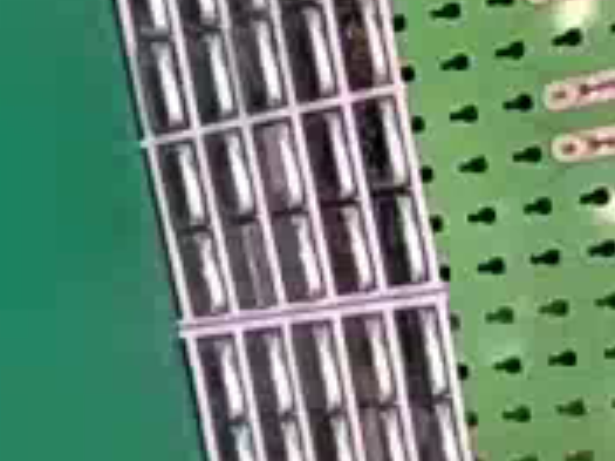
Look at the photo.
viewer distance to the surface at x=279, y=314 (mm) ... 644
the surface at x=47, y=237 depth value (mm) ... 444
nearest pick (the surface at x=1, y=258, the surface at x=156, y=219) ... surface at x=1, y=258
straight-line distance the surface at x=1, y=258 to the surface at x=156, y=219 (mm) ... 263
